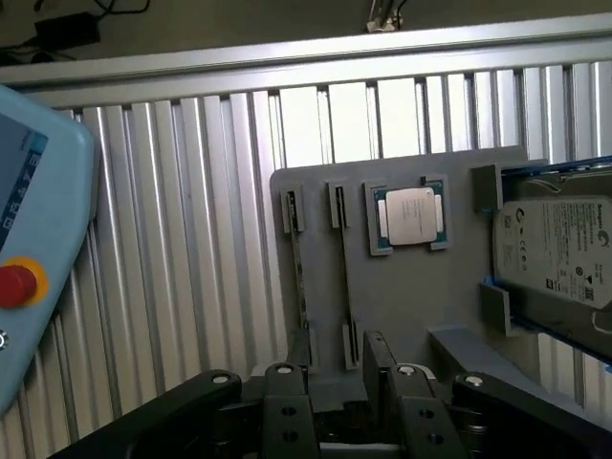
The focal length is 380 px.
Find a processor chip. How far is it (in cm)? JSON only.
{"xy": [411, 206], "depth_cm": 28.8}
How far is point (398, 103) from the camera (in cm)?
30.6
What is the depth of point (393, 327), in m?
0.308
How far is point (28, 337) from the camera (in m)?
0.282
